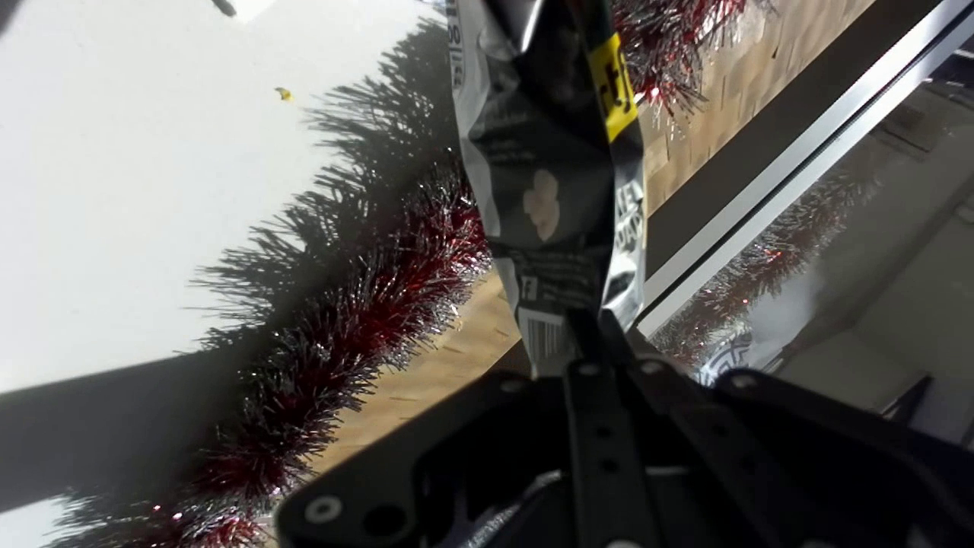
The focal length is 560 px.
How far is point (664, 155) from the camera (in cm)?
47.9
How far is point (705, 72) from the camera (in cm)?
41.5
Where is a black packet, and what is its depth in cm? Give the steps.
Pixel: (545, 182)
Edges: (474, 191), (641, 167)
Span in pixels = √((641 - 474)² + (191 - 167)²) = 169 px
True span ≈ 4.7 cm
Depth = focal length × true span / span in pixels = 560 × 4.7 / 169 = 15.6 cm
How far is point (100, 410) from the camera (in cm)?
33.4
